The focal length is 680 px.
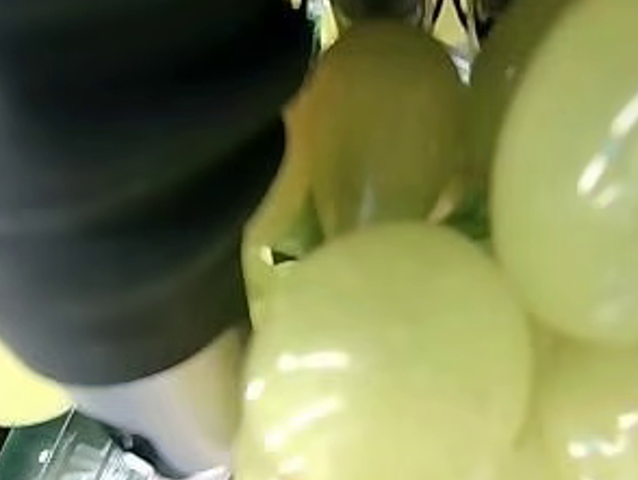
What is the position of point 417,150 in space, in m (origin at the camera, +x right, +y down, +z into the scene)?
(0.013, -0.012, 0.092)

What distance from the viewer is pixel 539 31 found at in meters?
0.071

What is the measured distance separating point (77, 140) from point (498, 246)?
0.044 metres

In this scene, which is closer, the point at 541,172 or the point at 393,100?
the point at 541,172

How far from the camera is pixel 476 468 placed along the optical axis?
0.073 m

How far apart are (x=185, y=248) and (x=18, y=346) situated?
2.5 cm

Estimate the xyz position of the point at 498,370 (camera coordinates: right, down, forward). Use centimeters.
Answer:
(2.0, 1.4, 7.2)

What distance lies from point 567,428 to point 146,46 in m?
0.058

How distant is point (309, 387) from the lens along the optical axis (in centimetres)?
7.6

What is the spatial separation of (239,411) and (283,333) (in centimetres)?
1.8

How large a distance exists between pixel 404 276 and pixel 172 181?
0.026 m

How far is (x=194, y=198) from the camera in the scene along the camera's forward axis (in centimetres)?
6.9

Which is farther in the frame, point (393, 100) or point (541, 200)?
point (393, 100)

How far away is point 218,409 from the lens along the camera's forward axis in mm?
90

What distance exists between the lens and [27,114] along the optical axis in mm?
56

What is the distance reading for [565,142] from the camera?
0.063 meters

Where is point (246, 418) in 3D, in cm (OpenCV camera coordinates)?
(-0.9, 2.3, 8.7)

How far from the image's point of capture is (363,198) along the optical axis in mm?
94

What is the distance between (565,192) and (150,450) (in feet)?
0.219

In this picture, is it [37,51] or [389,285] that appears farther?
[389,285]

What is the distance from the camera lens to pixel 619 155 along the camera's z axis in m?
0.059
